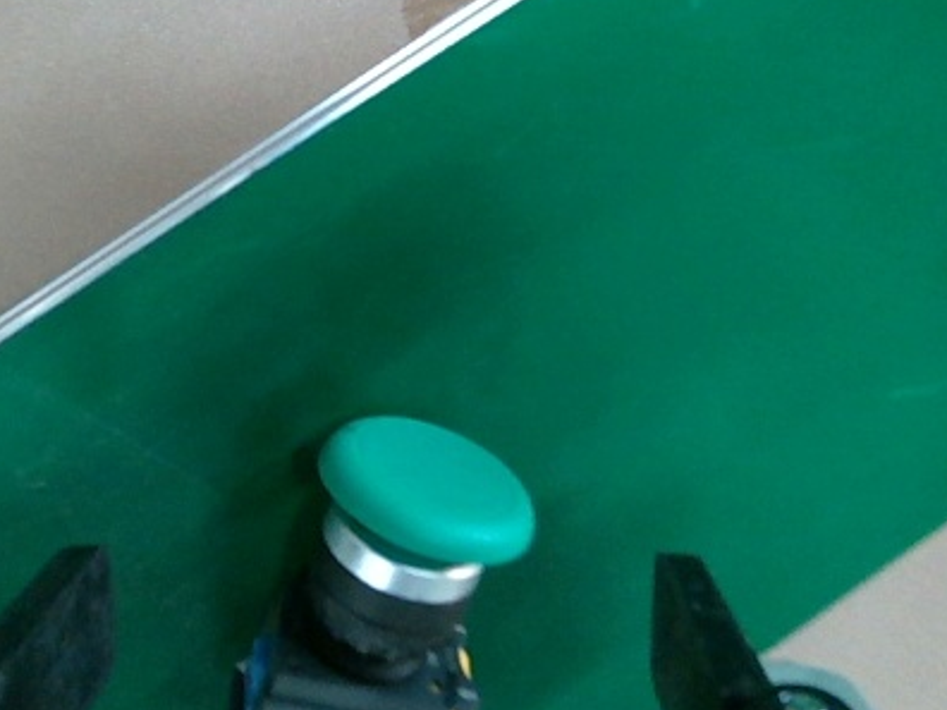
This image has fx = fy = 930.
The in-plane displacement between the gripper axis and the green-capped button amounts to 8 mm to the right and 19 mm up.
